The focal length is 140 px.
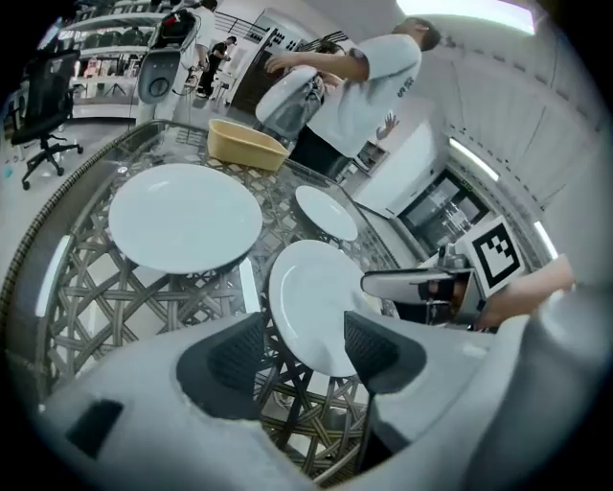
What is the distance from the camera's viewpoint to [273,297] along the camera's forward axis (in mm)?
125

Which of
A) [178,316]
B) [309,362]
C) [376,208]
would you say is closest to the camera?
[178,316]

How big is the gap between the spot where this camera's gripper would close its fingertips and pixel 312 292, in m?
0.045

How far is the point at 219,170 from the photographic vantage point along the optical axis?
0.214 metres

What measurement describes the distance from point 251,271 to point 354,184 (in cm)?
313.8

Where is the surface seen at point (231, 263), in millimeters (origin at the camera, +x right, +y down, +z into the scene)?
(-74, 22, 134)

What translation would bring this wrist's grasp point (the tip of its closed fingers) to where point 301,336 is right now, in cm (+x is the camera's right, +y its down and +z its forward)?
(-1.2, 3.2, 0.6)

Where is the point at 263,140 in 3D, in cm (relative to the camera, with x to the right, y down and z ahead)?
(-10.3, -25.0, 30.9)

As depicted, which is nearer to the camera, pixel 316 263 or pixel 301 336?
pixel 301 336

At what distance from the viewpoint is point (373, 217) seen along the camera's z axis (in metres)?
3.489

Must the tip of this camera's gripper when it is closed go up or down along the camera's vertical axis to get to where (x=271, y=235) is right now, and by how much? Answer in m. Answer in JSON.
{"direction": "up", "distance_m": 0.061}

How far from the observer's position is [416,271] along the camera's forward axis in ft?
0.453

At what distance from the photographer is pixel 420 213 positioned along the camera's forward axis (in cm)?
390.4

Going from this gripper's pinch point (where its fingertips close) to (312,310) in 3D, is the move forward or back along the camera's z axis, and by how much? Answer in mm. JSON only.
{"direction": "forward", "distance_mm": 31}

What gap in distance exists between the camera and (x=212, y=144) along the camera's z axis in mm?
193

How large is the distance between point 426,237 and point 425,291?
16.843 ft

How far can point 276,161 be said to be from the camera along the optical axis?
0.278 m

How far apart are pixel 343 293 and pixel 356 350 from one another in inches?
4.19

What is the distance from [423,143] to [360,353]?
13.073 ft

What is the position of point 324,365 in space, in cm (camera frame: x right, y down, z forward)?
(1.7, 11.2, 10.6)

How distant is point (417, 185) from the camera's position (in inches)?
137.39

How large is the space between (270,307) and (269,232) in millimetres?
103

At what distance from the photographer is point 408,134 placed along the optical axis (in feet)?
6.722

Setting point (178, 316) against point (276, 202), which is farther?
point (276, 202)

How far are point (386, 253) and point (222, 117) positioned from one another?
2980 mm

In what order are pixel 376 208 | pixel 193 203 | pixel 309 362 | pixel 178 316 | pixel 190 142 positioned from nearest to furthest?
1. pixel 178 316
2. pixel 309 362
3. pixel 193 203
4. pixel 190 142
5. pixel 376 208

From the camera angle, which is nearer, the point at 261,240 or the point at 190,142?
the point at 261,240
